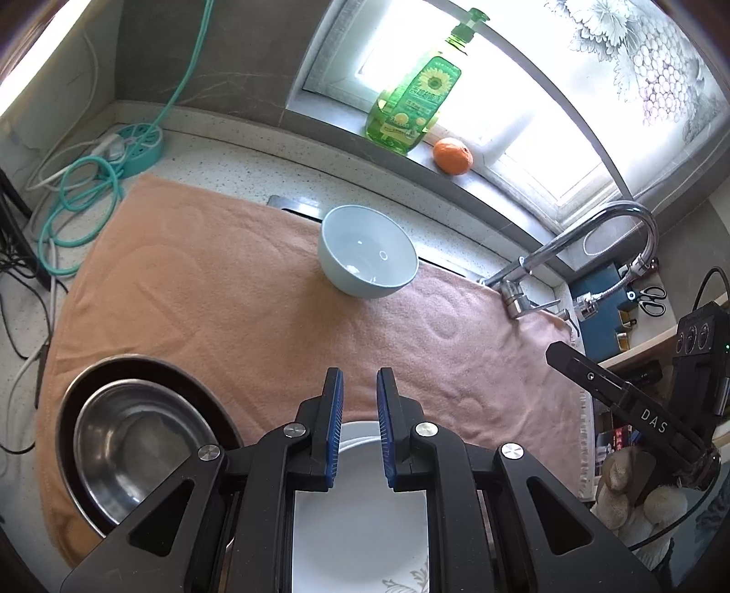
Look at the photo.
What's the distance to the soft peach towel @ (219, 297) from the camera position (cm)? Around 24.3cm.
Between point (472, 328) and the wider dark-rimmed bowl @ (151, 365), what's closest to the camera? The wider dark-rimmed bowl @ (151, 365).
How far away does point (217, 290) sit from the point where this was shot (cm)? Around 24.5cm.
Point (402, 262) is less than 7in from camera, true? No.
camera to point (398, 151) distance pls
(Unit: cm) Around 41.5cm.
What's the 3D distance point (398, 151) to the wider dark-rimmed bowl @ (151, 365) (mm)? Around 448mm.
